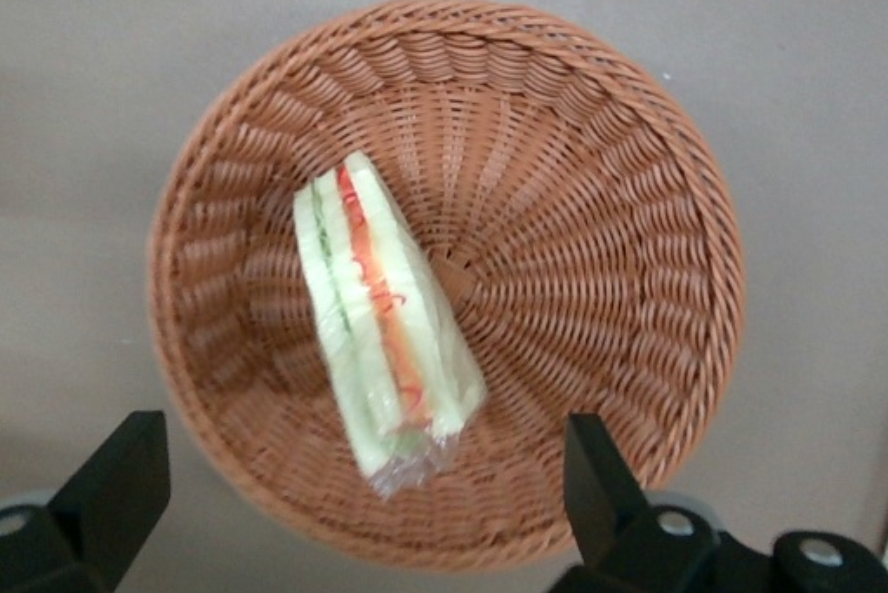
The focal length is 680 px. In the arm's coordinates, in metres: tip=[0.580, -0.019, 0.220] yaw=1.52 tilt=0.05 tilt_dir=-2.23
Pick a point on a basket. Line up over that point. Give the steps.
Basket: at (562, 197)
Going straight down, the gripper lands at: (405, 286)
Error right in the image ≈ 0.080 m
Error up in the image ≈ 0.029 m
Image right, in the arm's axes = (cos(yaw), sin(yaw)) = (cos(1.52), sin(1.52)) = (0.051, 0.999)
Image up, in the arm's axes = (-sin(yaw), cos(yaw)) = (-0.999, 0.051)
Move = error right * image right + error up * image up = 0.080 * (0.051, 0.999) + 0.029 * (-0.999, 0.051) = (-0.025, 0.081) m
Goal = tip + move = (0.580, -0.019) + (-0.025, 0.081) = (0.555, 0.062) m
Distance to move = sqrt((-0.025)^2 + 0.081^2) = 0.085 m
Lined up before moving (within 0.02 m)? 0.085 >= 0.02, so no
